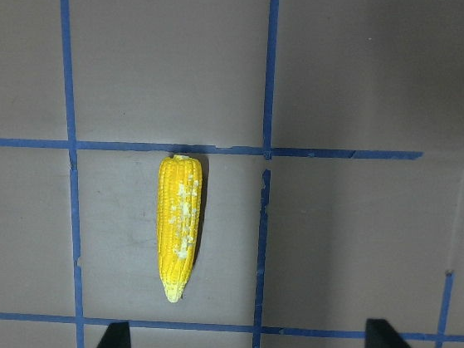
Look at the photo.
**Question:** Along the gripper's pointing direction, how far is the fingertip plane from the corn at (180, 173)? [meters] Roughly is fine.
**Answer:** 0.28 m along the approach axis.

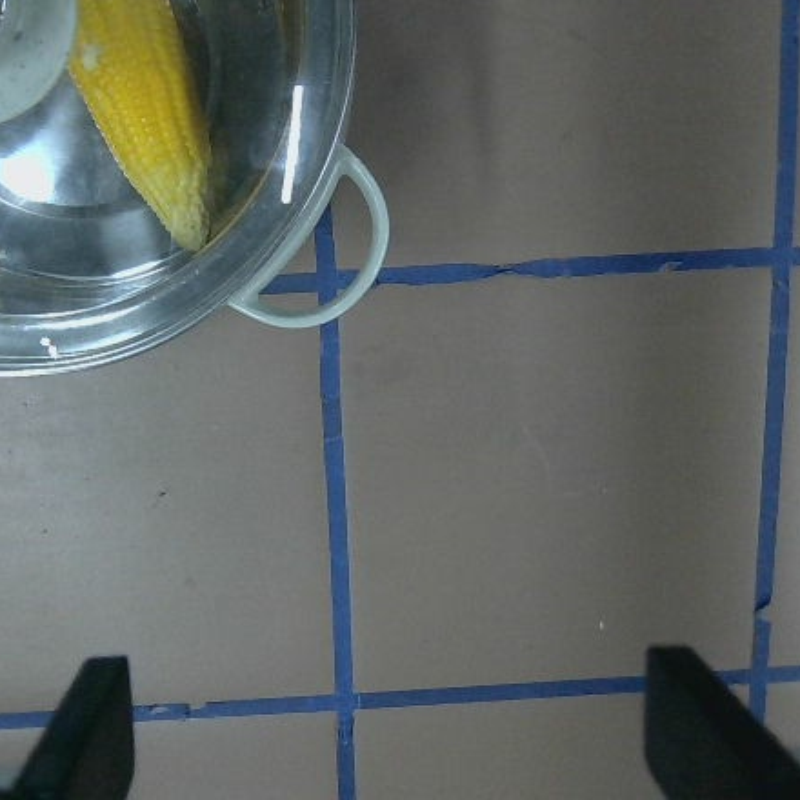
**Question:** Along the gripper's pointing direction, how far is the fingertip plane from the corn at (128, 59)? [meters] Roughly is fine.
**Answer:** 0.18 m along the approach axis.

